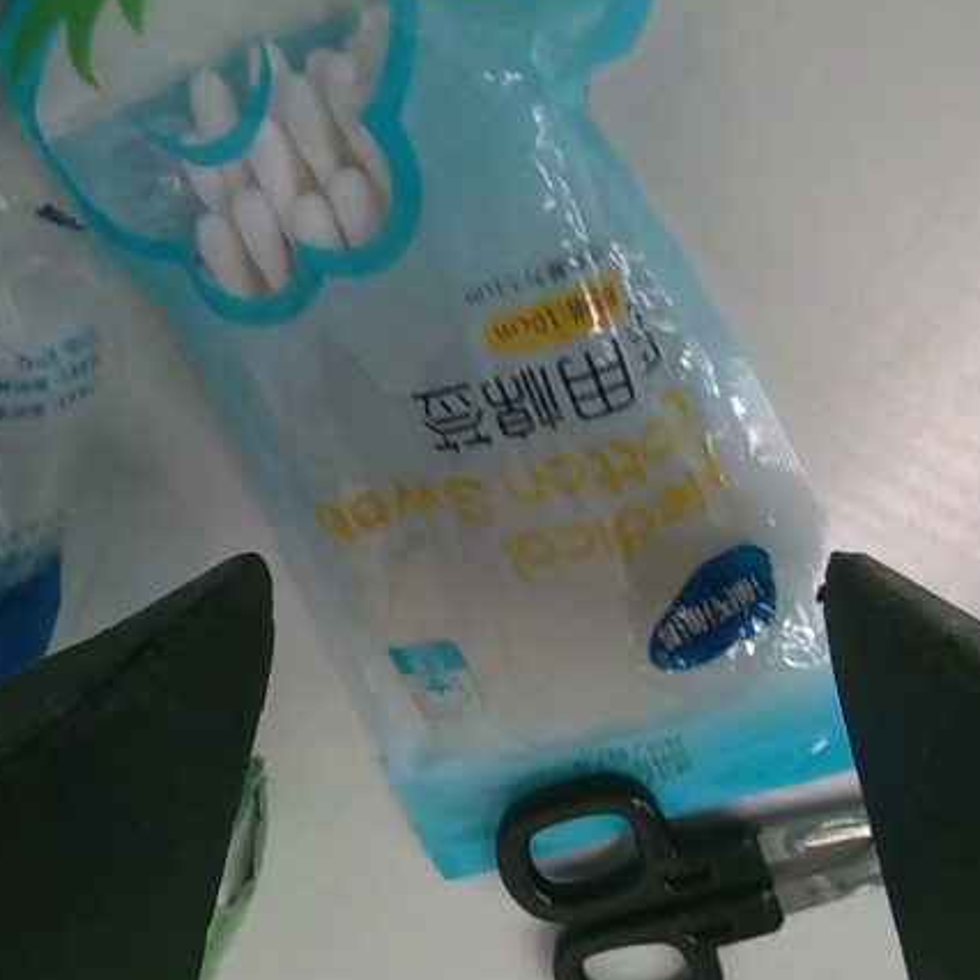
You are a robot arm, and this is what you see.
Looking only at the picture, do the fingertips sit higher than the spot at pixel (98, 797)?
yes
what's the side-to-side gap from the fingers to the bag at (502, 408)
0.6 centimeters left
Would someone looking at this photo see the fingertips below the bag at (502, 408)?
yes
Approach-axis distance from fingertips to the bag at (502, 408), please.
1.2 centimeters
